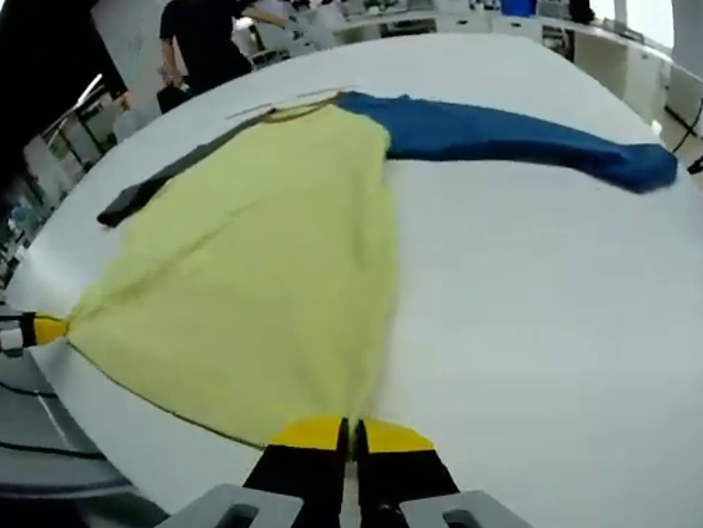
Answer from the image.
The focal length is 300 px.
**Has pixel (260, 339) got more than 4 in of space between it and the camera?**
Yep.

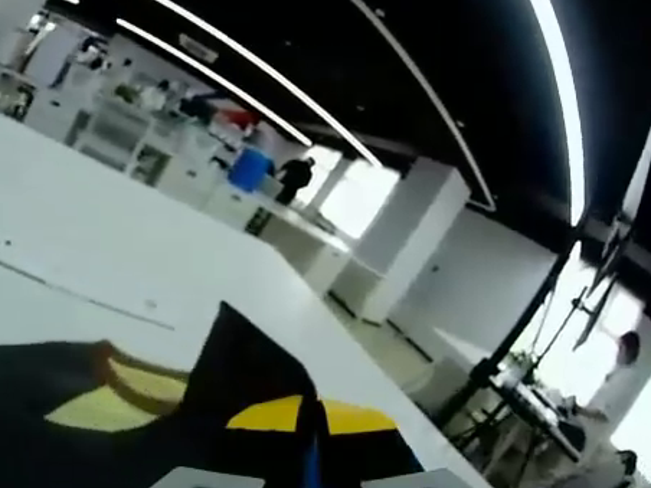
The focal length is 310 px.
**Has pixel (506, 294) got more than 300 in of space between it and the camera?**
Nope.

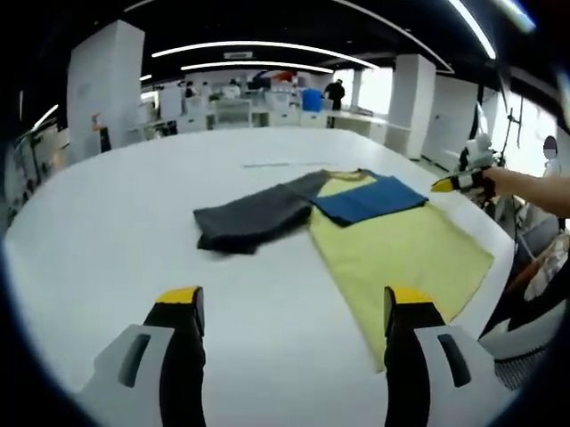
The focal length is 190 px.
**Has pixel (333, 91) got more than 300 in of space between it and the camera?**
Nope.

